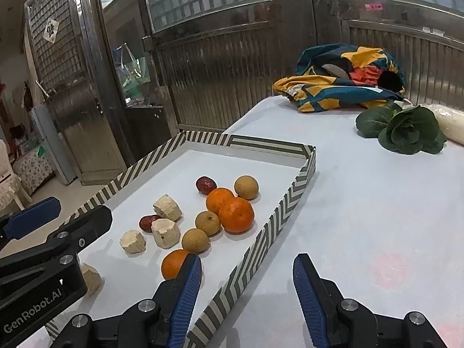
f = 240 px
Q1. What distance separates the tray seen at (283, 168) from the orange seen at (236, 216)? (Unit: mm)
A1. 119 millimetres.

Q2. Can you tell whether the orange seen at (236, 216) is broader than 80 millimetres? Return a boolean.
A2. False

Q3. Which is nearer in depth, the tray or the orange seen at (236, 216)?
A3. The orange.

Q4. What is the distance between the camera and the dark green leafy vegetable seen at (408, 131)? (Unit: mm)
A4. 314 millimetres.

